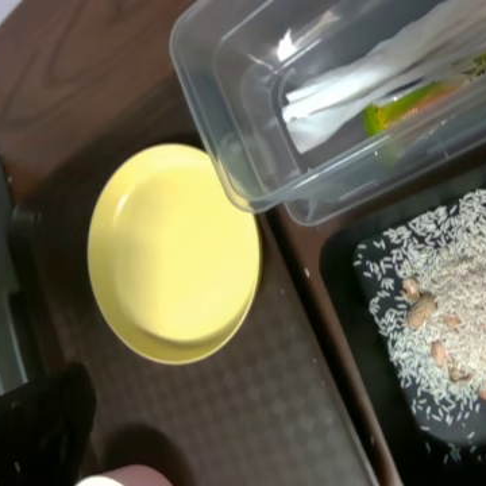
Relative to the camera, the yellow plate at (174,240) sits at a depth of 38.6cm.
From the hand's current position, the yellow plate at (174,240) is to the left.
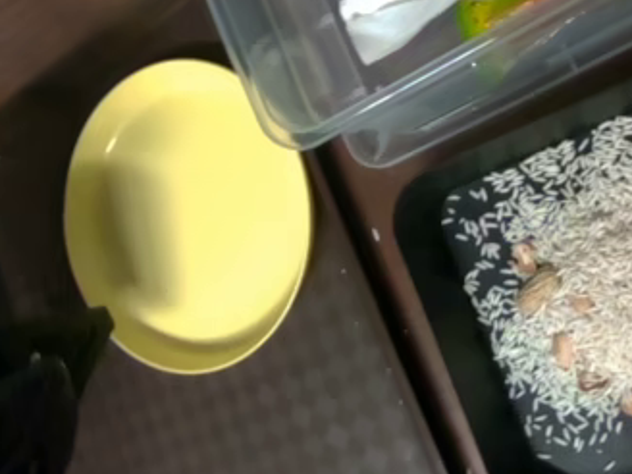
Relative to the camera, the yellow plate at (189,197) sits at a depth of 38.5cm.
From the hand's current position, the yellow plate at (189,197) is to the left.
